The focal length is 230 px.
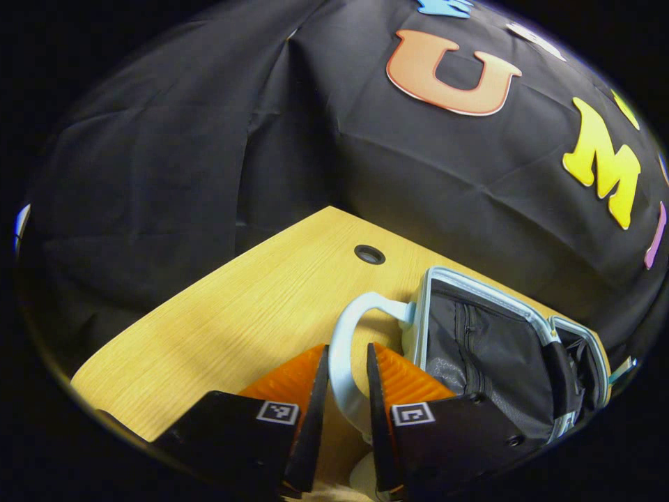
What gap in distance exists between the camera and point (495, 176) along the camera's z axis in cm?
32.6

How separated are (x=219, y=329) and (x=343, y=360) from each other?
0.134 meters

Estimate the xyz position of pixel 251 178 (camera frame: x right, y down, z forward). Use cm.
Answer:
(-19.9, -19.2, 47.4)

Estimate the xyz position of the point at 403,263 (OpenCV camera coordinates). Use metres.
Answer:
(0.120, 0.026, 0.369)

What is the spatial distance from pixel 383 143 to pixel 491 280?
1.381 feet

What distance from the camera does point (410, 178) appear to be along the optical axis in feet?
1.307

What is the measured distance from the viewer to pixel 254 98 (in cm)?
32.7

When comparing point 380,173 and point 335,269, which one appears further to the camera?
point 380,173

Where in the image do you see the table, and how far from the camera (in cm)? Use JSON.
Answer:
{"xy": [247, 314], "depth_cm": 20.4}

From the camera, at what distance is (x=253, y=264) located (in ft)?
0.871

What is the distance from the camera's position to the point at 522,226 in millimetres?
339

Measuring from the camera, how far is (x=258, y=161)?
45.0 centimetres

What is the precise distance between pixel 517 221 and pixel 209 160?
0.650 meters

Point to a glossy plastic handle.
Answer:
(347, 348)

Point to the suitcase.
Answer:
[490,348]

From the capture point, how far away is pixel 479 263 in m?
0.416

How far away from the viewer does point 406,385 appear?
8.1cm

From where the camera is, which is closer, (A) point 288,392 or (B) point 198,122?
(A) point 288,392

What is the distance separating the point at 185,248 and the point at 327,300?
1.343ft

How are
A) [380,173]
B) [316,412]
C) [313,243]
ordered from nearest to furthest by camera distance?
[316,412], [313,243], [380,173]
